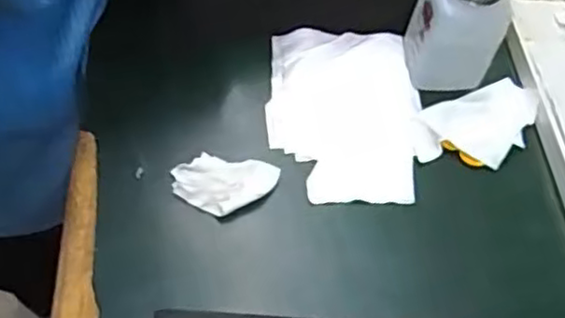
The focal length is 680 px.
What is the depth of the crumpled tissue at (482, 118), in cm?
48.7
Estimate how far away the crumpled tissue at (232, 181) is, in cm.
43.6
